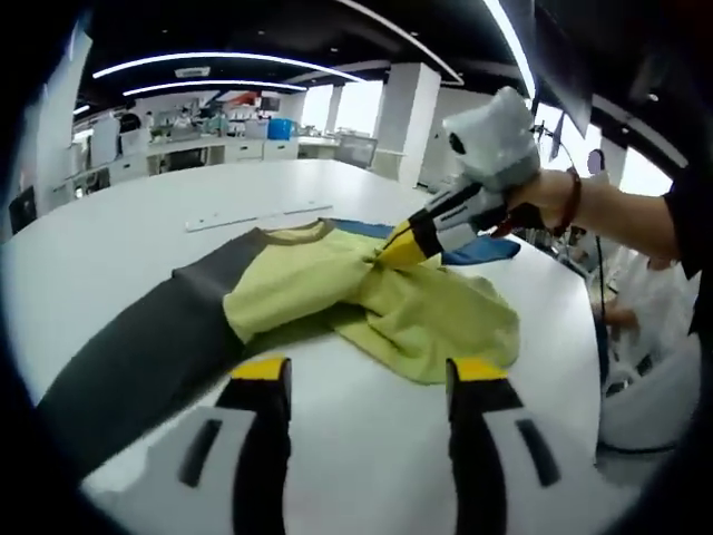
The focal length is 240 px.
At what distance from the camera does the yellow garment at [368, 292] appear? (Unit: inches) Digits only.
8.6
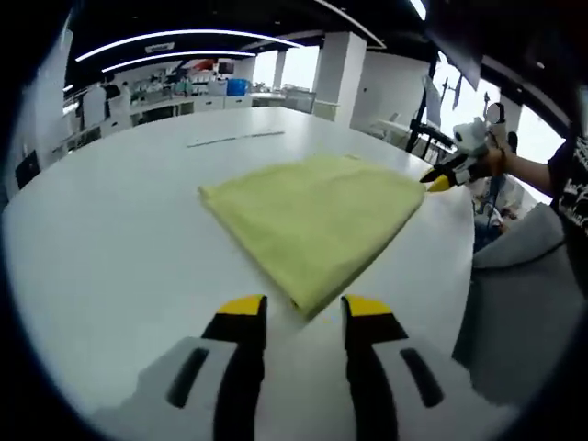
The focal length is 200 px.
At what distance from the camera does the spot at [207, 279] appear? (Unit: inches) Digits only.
5.7
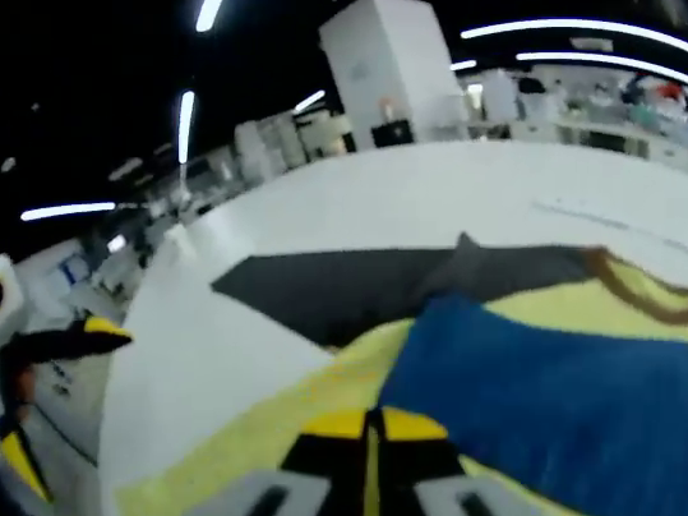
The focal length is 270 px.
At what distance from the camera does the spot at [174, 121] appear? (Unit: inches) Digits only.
149.8
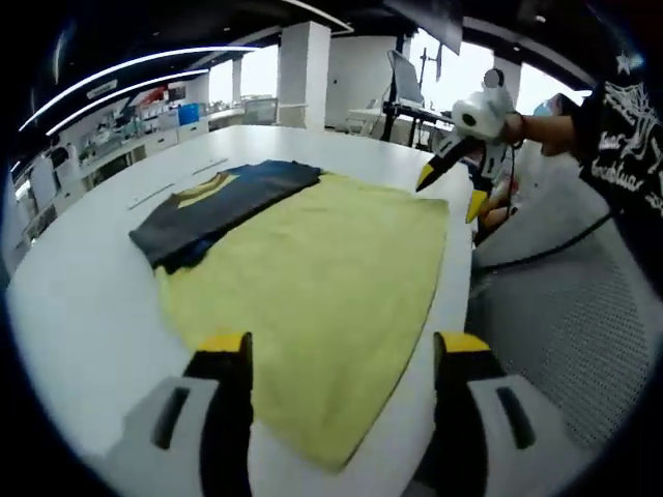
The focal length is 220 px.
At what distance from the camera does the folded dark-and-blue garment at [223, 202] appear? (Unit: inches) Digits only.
11.7
